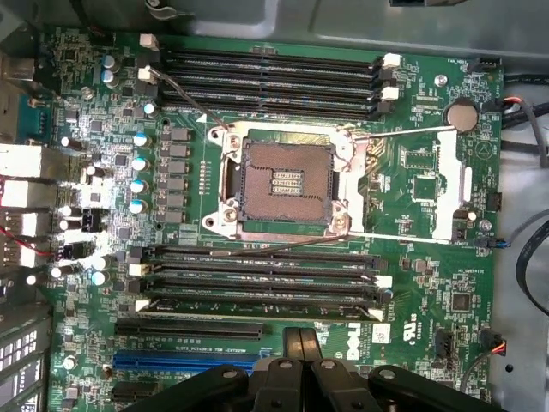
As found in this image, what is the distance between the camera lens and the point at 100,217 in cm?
21.4

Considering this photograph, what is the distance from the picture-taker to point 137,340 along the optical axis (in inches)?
8.44

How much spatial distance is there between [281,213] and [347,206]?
0.042m

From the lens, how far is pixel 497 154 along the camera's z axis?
226 millimetres

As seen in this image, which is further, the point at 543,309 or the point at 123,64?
the point at 123,64

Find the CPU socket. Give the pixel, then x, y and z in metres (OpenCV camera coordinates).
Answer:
(288,182), at (0.010, -0.018, 0.218)

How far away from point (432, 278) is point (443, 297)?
0.015 m

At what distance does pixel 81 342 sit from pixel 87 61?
0.588ft

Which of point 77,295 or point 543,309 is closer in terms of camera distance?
point 543,309

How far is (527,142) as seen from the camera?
0.795ft

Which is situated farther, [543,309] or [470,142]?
[470,142]

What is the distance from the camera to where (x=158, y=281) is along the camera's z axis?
0.685 feet

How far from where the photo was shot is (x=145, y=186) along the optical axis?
0.210 metres

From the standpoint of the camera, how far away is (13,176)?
7.23 inches

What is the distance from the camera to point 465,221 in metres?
0.217

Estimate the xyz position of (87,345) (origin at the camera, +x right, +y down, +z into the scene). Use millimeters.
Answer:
(-119, 86, 213)

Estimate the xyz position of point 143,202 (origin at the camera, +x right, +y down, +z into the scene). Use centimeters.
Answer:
(-8.2, -0.5, 21.1)

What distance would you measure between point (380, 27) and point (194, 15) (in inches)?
4.45

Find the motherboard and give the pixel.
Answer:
(429, 184)
